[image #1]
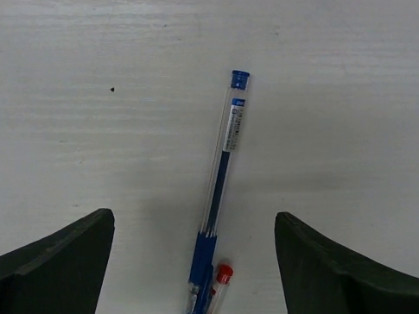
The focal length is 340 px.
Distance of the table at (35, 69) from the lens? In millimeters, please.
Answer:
Approx. 155mm.
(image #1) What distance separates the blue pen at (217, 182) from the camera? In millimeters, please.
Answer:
Approx. 169mm.
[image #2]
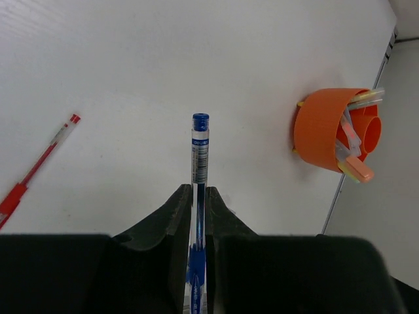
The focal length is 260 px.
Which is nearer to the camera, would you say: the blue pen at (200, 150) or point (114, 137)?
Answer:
The blue pen at (200, 150).
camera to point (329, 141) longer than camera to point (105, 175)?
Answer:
Yes.
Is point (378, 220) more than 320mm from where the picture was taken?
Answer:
Yes.
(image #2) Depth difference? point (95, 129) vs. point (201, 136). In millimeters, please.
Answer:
Approx. 140mm.
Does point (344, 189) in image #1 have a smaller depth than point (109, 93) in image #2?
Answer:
Yes.
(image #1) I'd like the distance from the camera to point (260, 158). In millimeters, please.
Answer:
Approx. 167mm.
